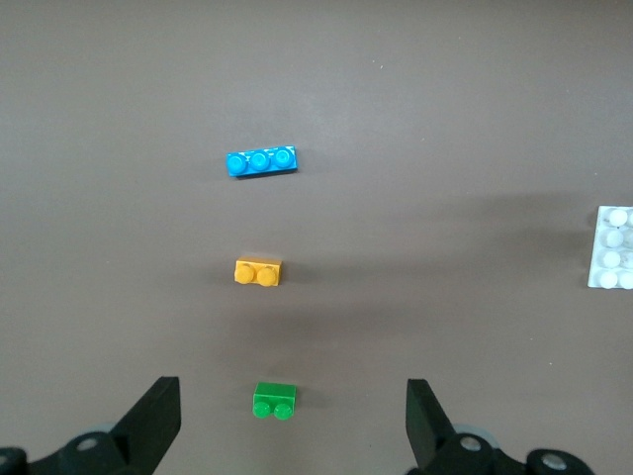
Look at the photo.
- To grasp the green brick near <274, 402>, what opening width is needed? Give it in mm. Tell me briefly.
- To fit around the green brick near <274, 402>, the fingers should spread 63 mm.
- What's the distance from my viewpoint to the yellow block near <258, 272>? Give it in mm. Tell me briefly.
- Looking through the camera, the yellow block near <258, 272> is about 540 mm away.
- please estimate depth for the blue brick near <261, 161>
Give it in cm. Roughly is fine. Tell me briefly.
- From the lens, the blue brick near <261, 161> is about 52 cm away.
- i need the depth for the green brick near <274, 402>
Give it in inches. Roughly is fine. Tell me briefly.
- The green brick near <274, 402> lies at roughly 23 in from the camera.
